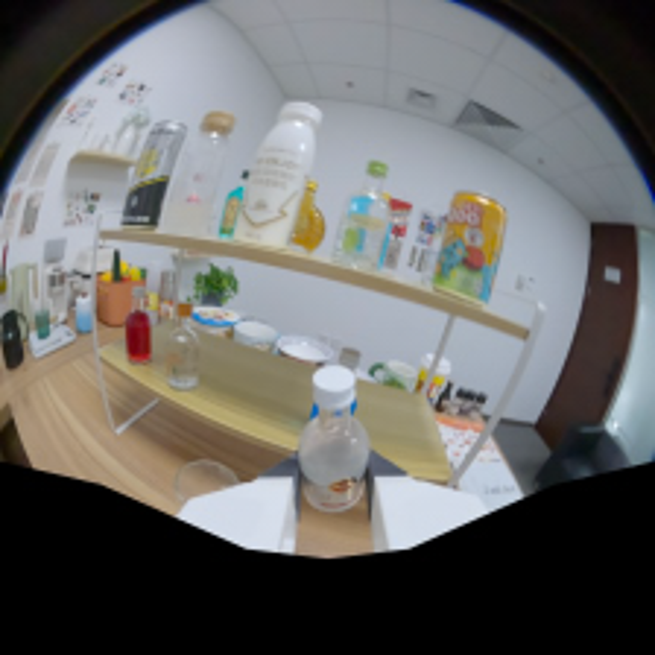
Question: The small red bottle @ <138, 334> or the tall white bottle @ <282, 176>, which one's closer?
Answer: The tall white bottle

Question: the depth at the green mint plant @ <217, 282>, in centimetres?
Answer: About 139.6 cm

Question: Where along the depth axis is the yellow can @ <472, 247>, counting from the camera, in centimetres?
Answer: About 16.8 cm

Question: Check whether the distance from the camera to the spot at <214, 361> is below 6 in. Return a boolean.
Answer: False

